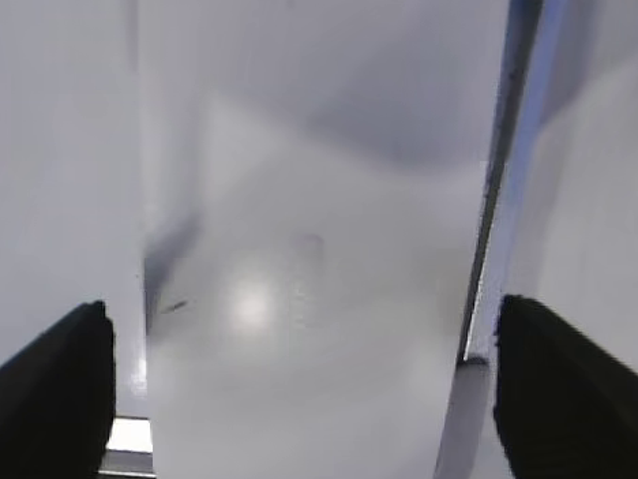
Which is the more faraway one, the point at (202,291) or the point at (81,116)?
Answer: point at (81,116)
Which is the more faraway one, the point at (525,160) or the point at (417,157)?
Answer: point at (525,160)
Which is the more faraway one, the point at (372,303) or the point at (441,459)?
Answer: point at (441,459)
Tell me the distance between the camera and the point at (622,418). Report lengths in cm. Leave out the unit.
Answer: 8.2
